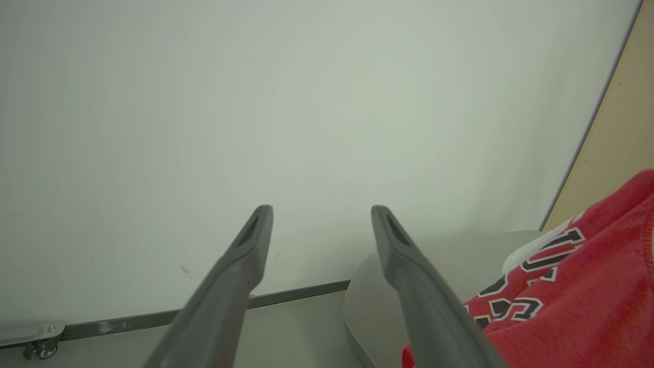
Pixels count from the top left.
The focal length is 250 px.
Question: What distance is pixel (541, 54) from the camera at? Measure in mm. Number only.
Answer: 1027

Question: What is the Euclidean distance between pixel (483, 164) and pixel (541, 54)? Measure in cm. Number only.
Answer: 52.4

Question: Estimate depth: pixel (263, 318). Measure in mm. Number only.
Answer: 848

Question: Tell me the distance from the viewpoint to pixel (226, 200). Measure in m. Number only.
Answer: 0.703

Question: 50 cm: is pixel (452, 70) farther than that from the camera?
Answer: yes

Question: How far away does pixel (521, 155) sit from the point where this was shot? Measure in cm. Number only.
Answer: 126.7

